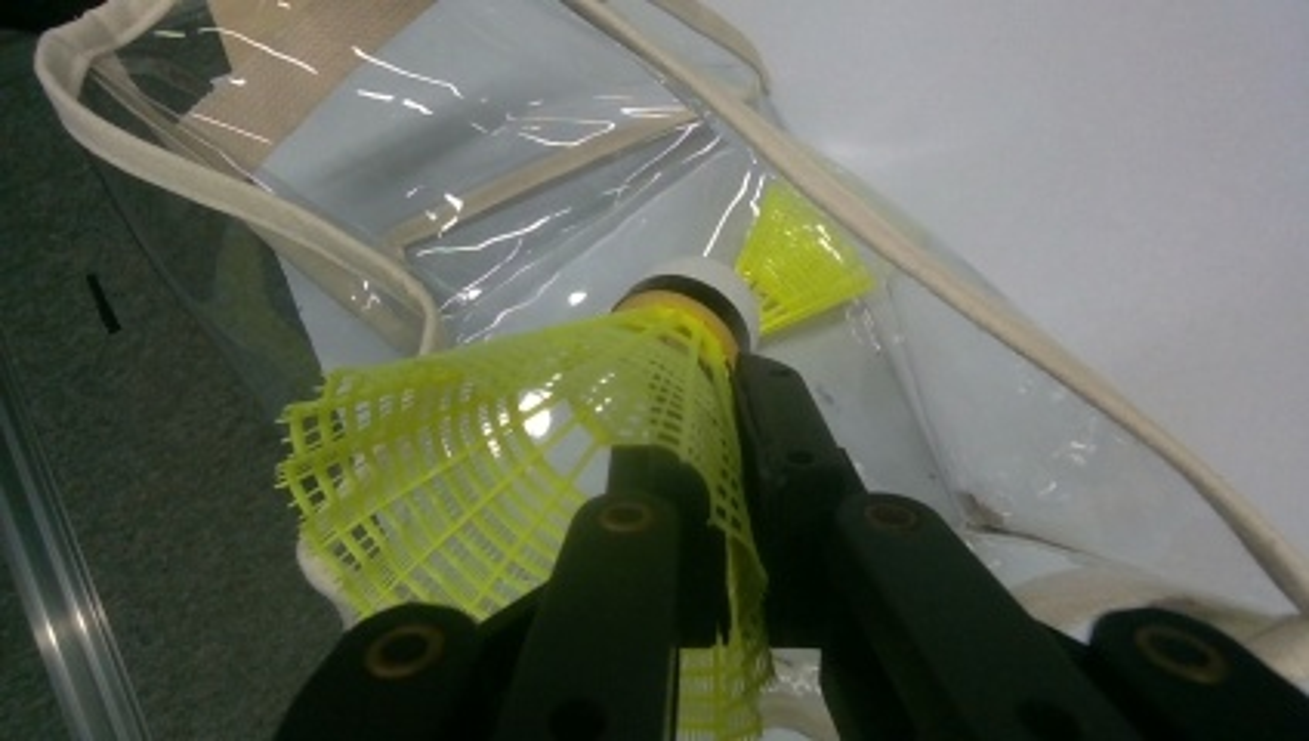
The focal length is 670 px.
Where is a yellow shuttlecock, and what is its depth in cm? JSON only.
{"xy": [801, 270], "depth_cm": 31.2}
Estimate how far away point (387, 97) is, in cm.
32.7
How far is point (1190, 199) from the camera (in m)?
0.339
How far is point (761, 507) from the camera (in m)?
0.082
